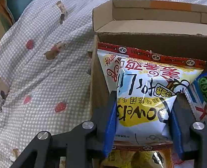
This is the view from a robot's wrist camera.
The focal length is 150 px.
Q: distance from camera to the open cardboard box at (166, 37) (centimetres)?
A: Roughly 15.9 centimetres
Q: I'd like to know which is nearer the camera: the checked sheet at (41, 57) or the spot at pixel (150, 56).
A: The spot at pixel (150, 56)
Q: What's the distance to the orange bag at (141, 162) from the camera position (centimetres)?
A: Roughly 16.5 centimetres
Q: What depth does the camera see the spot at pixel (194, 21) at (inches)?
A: Roughly 11.2 inches
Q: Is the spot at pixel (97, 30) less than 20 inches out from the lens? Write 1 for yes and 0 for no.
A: 1
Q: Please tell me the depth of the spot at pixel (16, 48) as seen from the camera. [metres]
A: Roughly 0.319 metres
